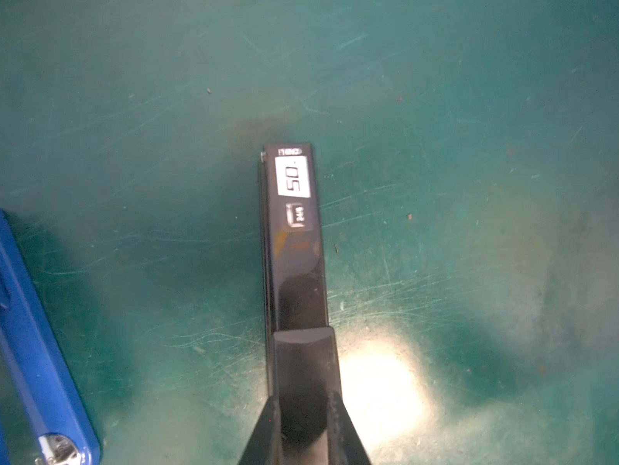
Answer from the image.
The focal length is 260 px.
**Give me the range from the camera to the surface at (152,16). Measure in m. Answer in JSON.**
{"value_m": 0.152}

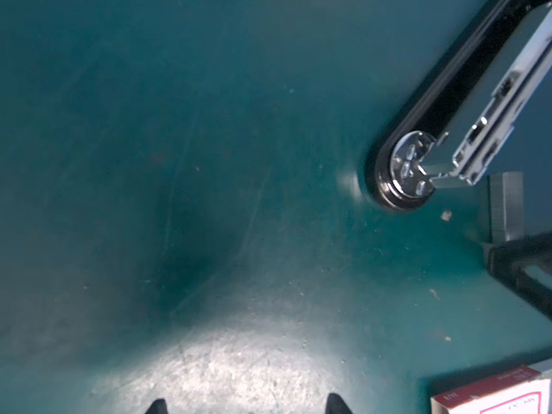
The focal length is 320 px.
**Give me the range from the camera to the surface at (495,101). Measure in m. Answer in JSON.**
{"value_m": 0.146}

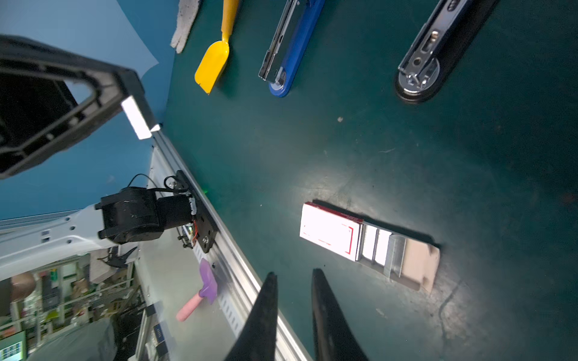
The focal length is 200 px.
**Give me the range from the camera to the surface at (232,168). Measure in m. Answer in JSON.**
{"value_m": 0.360}

